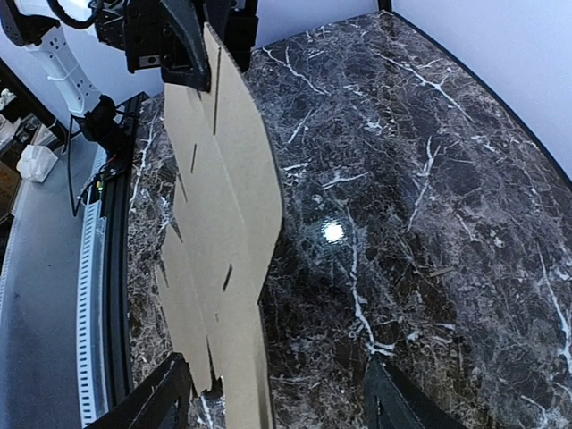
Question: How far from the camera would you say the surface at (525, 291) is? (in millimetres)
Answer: Looking through the camera, the surface at (525, 291) is about 280 mm away.

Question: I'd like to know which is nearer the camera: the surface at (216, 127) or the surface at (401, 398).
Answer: Checking the surface at (216, 127) against the surface at (401, 398), the one with less depth is the surface at (401, 398).

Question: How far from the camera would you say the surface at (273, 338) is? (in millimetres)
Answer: From the look of it, the surface at (273, 338) is 350 mm from the camera.

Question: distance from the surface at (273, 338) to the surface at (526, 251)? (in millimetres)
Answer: As the crow flies, the surface at (273, 338) to the surface at (526, 251) is 343 mm.

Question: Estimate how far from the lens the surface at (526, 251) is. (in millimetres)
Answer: The photo places the surface at (526, 251) at a depth of 301 mm.

